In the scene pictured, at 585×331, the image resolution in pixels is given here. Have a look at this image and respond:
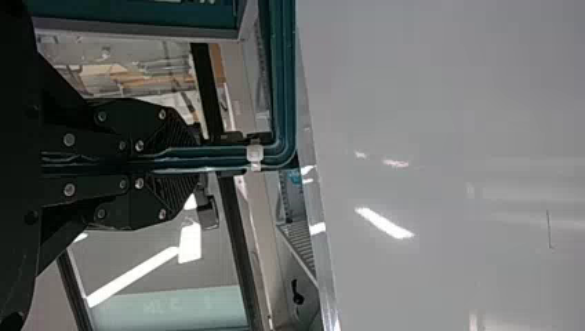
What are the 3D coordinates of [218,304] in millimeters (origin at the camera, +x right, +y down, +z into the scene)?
(-213, 404, 858)

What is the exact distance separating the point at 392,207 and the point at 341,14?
6.45 inches

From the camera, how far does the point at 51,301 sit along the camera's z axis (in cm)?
85.6

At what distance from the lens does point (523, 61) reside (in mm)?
276

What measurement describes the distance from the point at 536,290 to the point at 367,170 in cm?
25.5

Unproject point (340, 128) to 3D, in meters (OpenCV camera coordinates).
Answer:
(0.038, -0.028, 0.238)

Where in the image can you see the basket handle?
[284, 83]

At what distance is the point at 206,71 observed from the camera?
70.8cm

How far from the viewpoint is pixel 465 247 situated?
28.9cm

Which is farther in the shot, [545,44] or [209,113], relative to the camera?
[209,113]

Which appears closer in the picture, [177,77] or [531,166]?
[531,166]

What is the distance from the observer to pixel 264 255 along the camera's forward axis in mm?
779

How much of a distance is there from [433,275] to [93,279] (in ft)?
3.030

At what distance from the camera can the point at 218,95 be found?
73.2 cm

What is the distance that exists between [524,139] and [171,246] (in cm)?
81.6

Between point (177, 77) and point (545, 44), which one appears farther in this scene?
point (177, 77)

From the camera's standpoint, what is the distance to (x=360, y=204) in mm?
252

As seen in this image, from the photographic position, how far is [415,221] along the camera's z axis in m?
0.269
